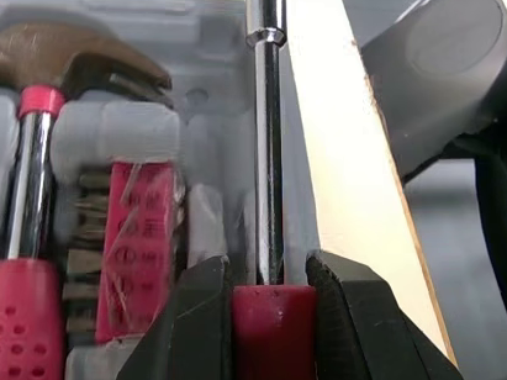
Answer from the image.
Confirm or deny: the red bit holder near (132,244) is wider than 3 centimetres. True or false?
False
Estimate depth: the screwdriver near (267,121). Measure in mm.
About 105 millimetres
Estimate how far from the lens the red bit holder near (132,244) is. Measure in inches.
About 4.8 inches
